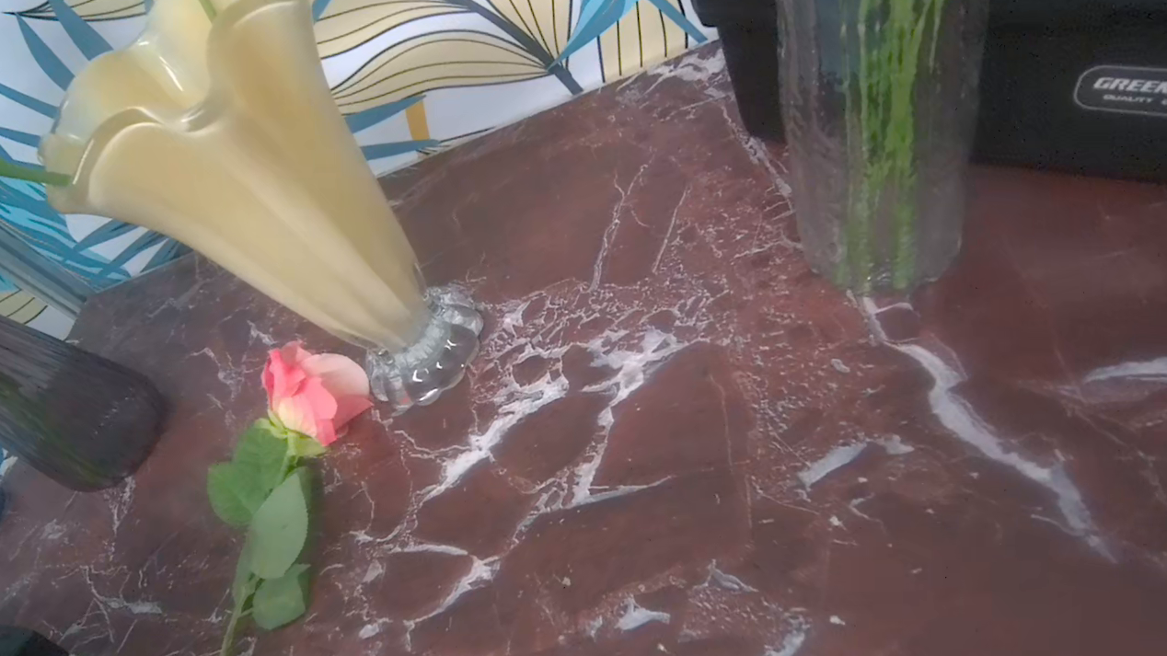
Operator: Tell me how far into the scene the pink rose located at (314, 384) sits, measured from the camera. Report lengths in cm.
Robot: about 41.0 centimetres
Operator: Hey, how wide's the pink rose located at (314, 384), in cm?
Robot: about 7.1 centimetres
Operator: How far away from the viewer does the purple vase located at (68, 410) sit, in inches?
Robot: about 19.1 inches
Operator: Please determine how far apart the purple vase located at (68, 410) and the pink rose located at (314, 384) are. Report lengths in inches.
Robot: about 9.2 inches
